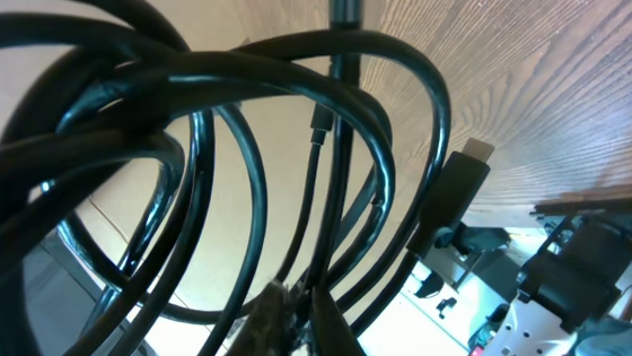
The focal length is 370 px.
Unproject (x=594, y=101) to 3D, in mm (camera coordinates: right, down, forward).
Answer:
(266, -74, 353)

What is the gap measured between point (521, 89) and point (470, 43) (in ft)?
0.254

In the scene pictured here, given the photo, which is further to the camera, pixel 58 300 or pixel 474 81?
pixel 58 300

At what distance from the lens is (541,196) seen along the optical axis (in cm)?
57.8

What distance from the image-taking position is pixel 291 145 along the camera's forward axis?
106.3cm

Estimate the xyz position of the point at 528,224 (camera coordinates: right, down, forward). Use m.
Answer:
(0.399, 0.087, 0.699)

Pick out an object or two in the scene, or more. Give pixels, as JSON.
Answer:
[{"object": "plug", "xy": [461, 187]}]

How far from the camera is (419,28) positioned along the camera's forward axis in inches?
17.64

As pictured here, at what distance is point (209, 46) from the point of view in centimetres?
90.7

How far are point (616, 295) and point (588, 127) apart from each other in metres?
0.199

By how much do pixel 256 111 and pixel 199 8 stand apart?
14.06 inches

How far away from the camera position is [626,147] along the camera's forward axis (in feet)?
1.222

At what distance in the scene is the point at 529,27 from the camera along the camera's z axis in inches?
13.15

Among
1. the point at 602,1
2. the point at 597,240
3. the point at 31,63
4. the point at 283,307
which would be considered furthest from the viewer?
the point at 31,63

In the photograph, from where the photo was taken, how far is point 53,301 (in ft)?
10.801

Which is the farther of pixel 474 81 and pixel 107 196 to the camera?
pixel 107 196

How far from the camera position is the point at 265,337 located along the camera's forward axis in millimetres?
67

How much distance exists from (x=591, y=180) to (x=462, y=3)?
27.5 centimetres
